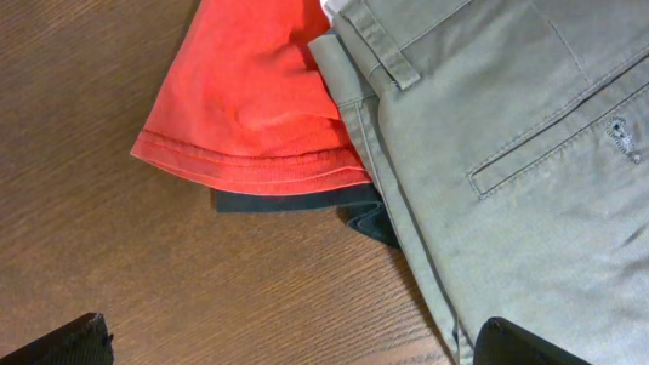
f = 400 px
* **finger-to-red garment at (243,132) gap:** 14 centimeters
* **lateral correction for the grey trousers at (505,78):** Right
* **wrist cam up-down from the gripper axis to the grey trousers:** Up 4 centimeters
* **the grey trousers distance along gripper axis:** 12 centimeters
